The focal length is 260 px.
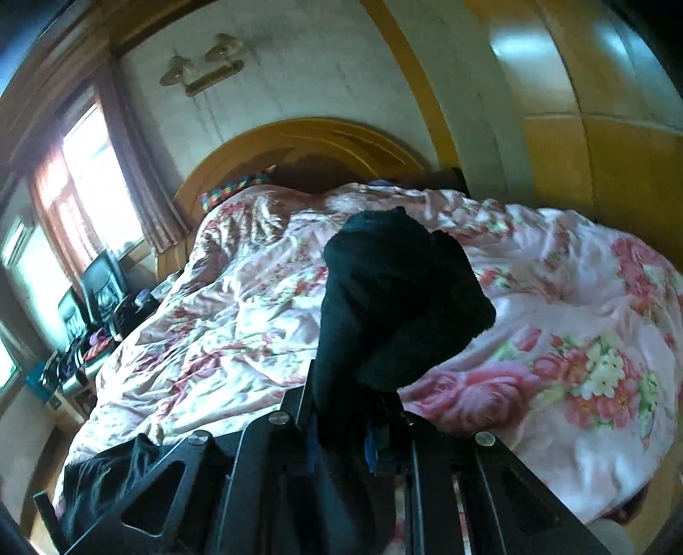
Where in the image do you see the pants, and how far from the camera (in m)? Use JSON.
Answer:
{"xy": [393, 299], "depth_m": 0.072}

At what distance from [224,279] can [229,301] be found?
8.9cm

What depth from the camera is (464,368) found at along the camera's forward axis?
25.3cm

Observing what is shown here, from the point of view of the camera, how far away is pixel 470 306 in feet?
0.24

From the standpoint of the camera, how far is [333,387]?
8.3 cm

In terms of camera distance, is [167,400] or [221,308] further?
[221,308]

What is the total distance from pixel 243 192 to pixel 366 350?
1.62 meters

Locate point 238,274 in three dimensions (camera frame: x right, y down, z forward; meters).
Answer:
(-0.301, -0.070, 0.744)

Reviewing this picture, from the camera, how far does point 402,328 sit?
74 mm

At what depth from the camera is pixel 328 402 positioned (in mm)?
83

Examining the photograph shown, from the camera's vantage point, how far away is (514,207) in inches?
21.15

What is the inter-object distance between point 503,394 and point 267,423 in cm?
21.4

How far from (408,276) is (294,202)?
1.50m

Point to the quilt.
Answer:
(576, 342)

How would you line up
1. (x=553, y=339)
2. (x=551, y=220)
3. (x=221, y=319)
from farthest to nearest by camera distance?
(x=221, y=319) → (x=551, y=220) → (x=553, y=339)

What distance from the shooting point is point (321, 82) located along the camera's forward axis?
145.5cm

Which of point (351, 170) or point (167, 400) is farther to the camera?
point (351, 170)

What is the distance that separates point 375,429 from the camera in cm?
7.4

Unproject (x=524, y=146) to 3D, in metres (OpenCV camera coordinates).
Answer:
(0.987, -0.805, 0.956)

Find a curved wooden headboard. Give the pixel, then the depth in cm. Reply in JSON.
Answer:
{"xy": [307, 145], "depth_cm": 162.9}
